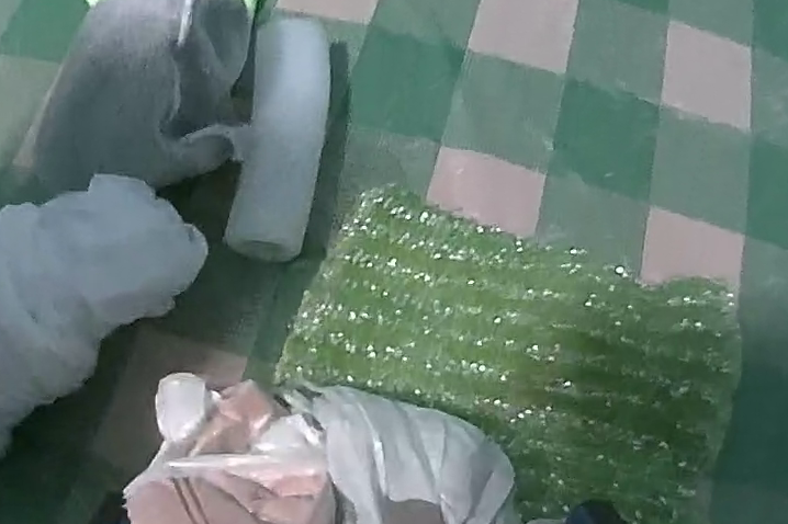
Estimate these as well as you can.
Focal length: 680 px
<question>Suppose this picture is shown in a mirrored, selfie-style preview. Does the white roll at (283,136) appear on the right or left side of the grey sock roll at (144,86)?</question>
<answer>left</answer>
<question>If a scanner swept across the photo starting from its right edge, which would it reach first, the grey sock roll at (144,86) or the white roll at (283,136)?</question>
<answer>the white roll</answer>
